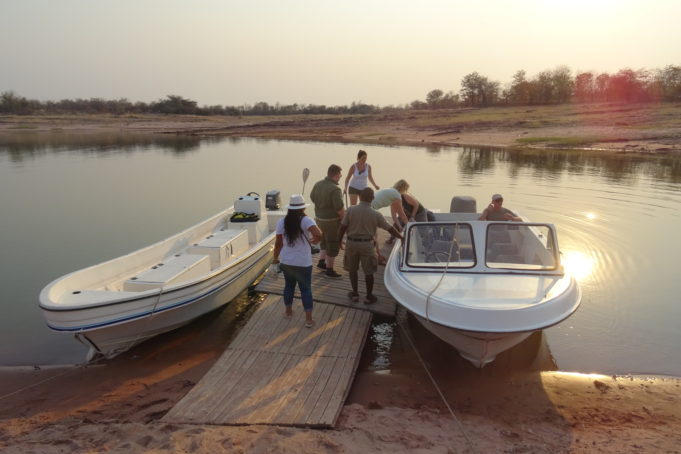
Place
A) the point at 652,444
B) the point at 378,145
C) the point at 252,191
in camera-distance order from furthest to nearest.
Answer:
the point at 378,145 → the point at 252,191 → the point at 652,444

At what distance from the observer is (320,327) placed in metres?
5.93

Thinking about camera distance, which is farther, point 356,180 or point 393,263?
point 356,180

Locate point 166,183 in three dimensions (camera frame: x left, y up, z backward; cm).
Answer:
(821, 207, -2002)

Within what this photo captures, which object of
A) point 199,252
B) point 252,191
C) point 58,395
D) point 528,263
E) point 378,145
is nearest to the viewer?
point 58,395

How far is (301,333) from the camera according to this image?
577 centimetres

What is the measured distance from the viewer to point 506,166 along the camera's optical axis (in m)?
24.9

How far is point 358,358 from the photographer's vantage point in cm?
527

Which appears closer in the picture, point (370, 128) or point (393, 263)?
point (393, 263)

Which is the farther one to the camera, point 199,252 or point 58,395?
point 199,252

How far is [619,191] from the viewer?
1712cm

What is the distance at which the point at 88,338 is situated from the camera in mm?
5215

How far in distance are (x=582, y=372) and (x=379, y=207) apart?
153 inches

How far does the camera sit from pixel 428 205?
1527 cm

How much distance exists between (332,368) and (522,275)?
104 inches

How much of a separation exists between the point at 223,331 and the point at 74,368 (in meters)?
2.02

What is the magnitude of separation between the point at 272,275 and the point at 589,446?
5272mm

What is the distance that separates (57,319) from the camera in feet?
16.0

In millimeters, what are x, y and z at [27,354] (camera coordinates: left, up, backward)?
(4388, -1781, -5941)

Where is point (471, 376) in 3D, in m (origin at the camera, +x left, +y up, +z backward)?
(-1.62, -1.86, -5.27)

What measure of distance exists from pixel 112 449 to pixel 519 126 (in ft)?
142

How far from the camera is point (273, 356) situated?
5.21m

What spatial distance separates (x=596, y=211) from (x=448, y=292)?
38.6 ft
